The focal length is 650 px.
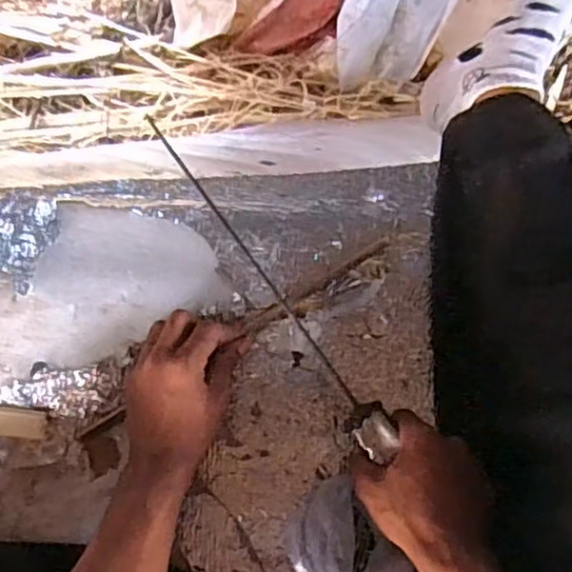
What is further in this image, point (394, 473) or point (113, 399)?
point (113, 399)

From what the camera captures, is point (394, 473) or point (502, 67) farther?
point (502, 67)

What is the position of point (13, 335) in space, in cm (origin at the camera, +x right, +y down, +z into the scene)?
(-21.8, 4.3, 51.9)

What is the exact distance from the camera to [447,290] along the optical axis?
54.0 cm

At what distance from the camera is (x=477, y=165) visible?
0.577 metres

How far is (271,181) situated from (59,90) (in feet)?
2.650

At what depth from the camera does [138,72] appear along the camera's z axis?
1.208 meters

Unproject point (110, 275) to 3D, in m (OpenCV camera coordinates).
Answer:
(-0.144, -0.004, 0.541)

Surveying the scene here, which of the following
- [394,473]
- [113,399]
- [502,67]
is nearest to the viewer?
[394,473]

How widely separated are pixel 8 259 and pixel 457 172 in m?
0.387

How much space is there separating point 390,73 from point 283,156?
15.96 inches

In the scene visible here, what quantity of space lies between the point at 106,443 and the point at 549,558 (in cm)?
34.4

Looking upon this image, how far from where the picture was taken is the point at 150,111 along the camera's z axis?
1.182 metres

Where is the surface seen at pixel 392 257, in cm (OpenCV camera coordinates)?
(9.0, -1.9, 55.9)

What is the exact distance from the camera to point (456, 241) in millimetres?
554

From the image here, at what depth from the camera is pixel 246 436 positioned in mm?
516

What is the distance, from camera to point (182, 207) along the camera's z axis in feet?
1.902

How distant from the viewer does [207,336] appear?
1.626ft

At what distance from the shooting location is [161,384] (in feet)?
1.551

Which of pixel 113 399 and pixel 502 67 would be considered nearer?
pixel 113 399

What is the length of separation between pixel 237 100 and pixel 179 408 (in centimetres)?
78.9

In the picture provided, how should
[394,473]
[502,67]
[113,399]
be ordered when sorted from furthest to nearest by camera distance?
[502,67], [113,399], [394,473]
